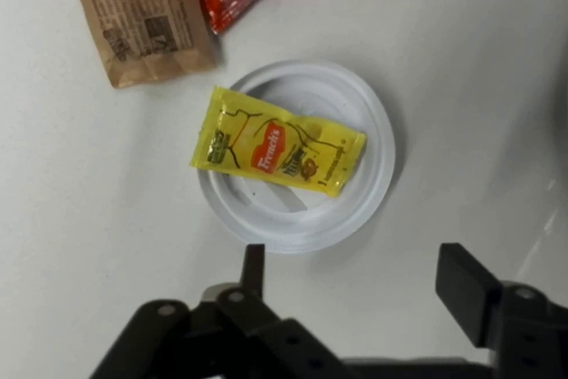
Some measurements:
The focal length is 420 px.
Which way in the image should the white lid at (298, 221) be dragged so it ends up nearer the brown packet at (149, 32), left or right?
left

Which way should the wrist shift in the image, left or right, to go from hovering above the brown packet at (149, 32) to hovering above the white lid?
right

